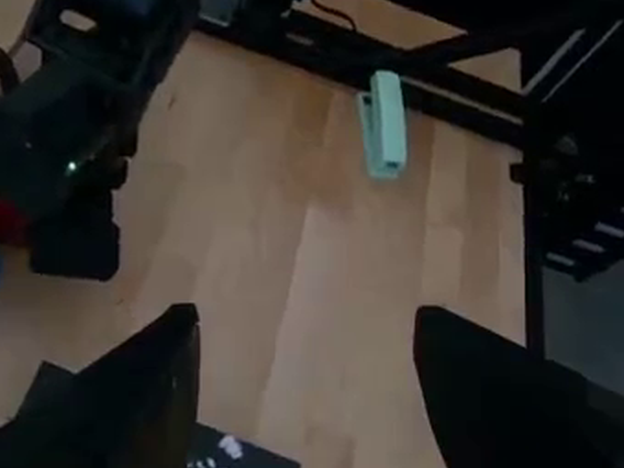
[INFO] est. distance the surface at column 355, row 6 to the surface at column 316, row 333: 0.468 metres
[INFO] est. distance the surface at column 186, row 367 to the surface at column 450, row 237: 0.594 metres
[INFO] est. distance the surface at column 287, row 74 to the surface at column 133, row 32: 0.397 metres
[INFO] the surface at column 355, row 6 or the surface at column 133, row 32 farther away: the surface at column 355, row 6
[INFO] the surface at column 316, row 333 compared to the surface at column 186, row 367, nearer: the surface at column 186, row 367
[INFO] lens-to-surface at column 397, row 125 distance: 0.655 metres
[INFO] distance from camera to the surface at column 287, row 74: 0.700 metres
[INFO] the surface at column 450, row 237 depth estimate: 0.657 metres
